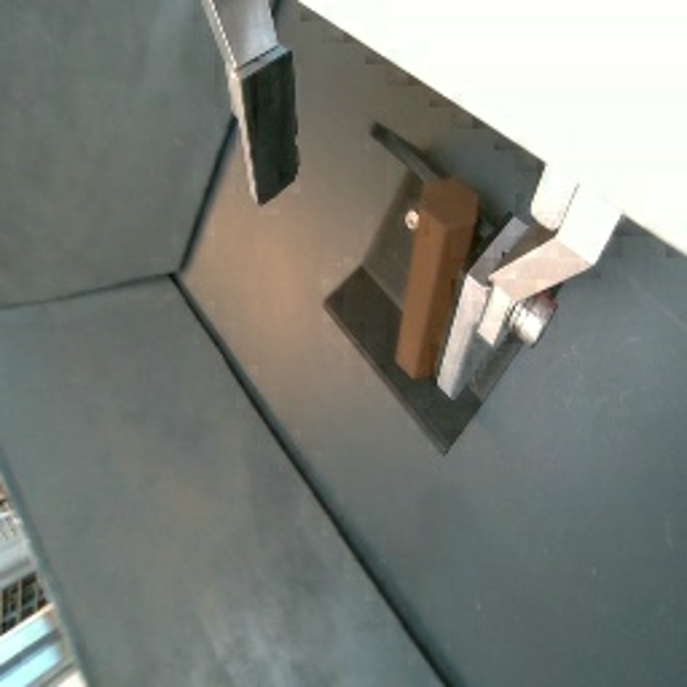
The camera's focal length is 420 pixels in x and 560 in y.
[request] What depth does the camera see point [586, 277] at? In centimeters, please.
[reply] About 25.4 cm
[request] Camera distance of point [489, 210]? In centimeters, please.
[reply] About 27.7 cm
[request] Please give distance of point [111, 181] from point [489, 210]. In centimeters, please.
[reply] About 34.4 cm
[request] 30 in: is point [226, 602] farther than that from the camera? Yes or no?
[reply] No
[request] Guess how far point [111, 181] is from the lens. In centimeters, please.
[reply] About 39.9 cm
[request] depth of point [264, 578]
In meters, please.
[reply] About 0.346 m
